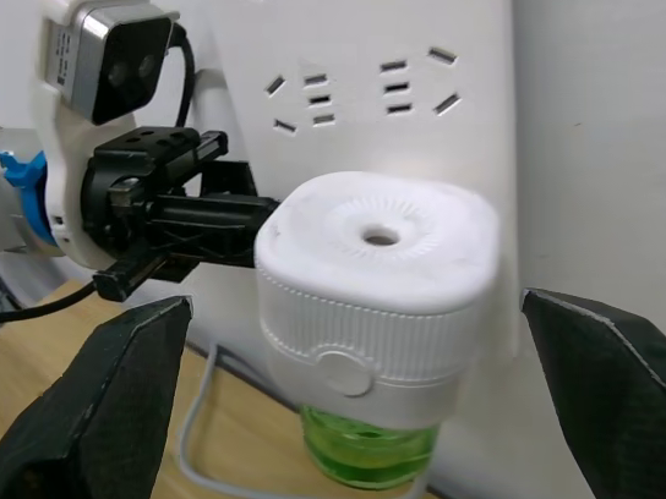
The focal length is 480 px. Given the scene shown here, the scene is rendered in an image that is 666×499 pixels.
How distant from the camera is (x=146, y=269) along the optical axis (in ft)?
0.613

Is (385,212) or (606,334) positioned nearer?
(606,334)

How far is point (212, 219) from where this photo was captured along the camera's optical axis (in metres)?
0.183

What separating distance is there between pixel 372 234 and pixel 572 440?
0.069 metres

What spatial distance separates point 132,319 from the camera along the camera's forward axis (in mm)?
81

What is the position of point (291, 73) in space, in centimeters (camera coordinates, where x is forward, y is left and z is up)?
(17.8, 1.5, 6.5)

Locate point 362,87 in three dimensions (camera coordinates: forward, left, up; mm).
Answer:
(168, -10, 57)

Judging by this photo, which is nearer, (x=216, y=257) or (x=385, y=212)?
(x=385, y=212)

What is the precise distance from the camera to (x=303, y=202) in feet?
0.479

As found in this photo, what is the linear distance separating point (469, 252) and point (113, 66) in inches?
5.60

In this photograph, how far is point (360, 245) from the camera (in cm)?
12.3

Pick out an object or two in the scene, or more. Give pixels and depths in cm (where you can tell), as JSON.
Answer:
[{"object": "green liquid bottle", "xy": [365, 444]}, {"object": "white mosquito repellent heater", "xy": [375, 279], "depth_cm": 10.9}]

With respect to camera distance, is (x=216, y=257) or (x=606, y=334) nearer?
(x=606, y=334)

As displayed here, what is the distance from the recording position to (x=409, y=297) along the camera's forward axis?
0.105m

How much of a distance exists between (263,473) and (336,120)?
29.5cm

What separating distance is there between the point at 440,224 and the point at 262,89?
9.9cm

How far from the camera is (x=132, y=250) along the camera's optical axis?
0.190 meters

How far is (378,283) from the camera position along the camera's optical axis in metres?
0.108
